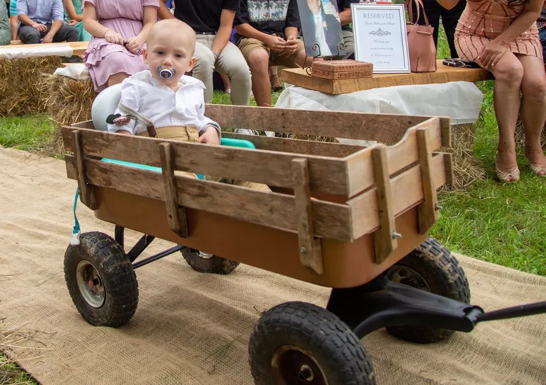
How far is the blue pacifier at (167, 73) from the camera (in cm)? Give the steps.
Edge pixels: (156, 69), (176, 74)
Actual size ≈ 8.7 cm
Size in the image = √((176 - 156)² + (74 - 69)²) = 21 px
Focal length ≈ 570 px
Depth = focal length · actual size / size in the image = 570 · 8.7 / 21 = 236.1 cm
